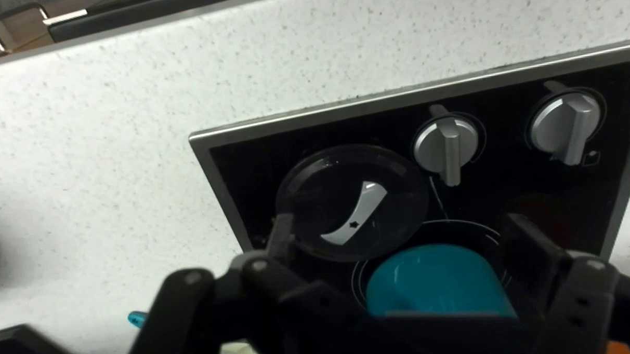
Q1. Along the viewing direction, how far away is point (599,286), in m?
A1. ~0.100 meters.

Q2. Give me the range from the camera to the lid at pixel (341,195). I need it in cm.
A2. ~27.3 centimeters.

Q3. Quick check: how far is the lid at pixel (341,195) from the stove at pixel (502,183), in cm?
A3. ~11.7 centimeters.

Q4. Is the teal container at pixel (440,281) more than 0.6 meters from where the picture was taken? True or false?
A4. False.

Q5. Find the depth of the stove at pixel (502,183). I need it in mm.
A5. ~272 millimeters.

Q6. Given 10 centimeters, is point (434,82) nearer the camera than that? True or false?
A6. False.

